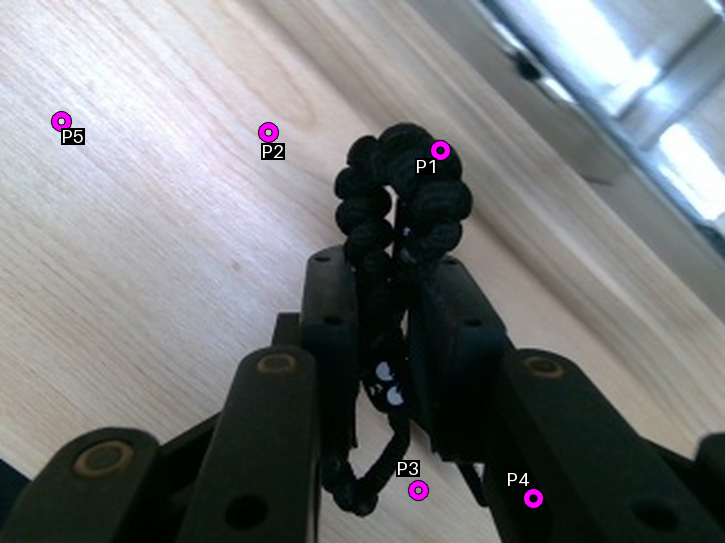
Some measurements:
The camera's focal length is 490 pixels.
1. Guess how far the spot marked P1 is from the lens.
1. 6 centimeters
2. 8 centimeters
2
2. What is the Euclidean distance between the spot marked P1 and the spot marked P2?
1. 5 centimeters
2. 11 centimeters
1
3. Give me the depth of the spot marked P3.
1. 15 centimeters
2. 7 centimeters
1
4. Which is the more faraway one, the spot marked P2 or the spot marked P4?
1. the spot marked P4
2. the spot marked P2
2
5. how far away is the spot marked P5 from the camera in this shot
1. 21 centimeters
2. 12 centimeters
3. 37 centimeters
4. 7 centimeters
2
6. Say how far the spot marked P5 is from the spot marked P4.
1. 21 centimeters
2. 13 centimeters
2
